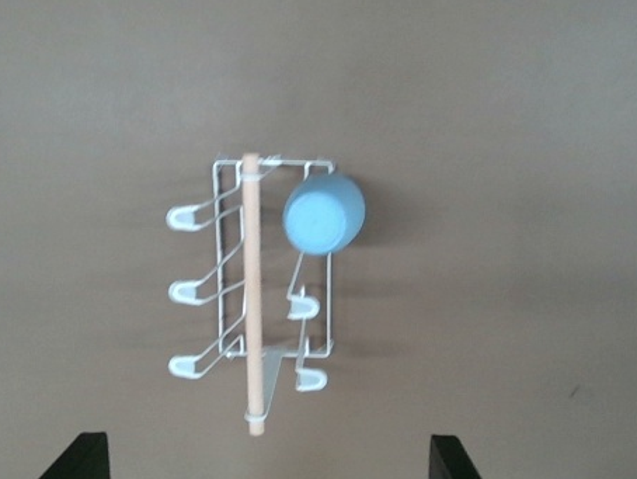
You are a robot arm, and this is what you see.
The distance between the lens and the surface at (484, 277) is 63.0 cm.
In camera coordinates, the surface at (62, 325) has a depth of 66.2 cm.
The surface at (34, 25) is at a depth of 59.6 cm.
